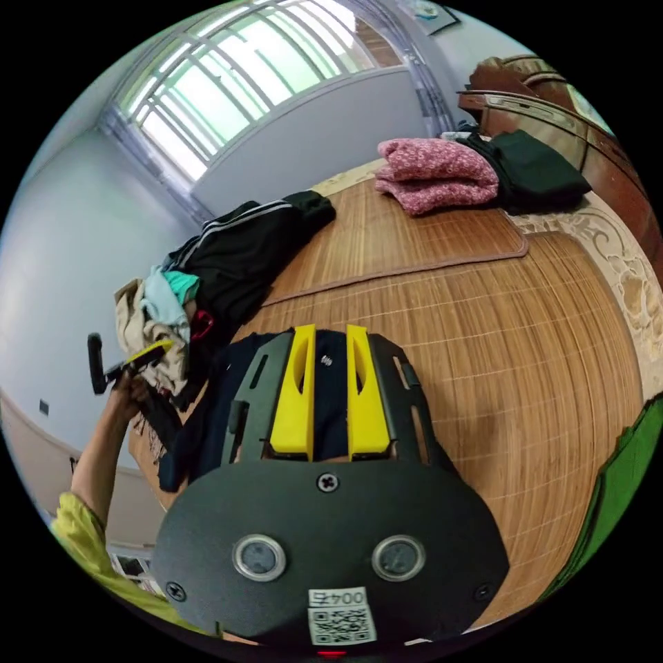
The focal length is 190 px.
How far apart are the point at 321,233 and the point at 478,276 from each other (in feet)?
1.689

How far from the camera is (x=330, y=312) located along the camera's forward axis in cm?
42.5

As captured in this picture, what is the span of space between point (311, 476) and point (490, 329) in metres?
0.339

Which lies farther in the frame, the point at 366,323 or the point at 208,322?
the point at 208,322

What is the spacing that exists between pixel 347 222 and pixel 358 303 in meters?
0.368

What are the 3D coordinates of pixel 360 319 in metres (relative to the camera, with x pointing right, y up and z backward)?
(0.060, 0.030, -0.376)

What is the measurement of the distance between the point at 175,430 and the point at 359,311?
2.260 ft

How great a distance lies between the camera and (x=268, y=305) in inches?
21.91

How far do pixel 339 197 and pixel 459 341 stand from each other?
0.805 metres

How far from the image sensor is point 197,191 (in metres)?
1.525

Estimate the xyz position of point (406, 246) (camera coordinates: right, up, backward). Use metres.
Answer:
(0.182, 0.212, -0.412)

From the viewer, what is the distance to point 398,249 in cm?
41.8

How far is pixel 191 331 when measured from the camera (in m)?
0.494

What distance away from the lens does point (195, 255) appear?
1.792ft

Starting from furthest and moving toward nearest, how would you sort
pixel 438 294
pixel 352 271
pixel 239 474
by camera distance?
pixel 352 271 > pixel 438 294 > pixel 239 474

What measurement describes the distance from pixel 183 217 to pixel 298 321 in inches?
100.03

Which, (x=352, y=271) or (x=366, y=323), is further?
(x=352, y=271)

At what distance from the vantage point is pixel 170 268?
0.543 metres

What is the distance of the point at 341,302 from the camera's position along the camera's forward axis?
1.388 ft

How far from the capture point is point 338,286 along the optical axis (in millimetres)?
447

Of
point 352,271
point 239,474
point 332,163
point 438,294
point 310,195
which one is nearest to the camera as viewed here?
point 239,474

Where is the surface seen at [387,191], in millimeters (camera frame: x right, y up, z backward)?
(194, 485, -530)
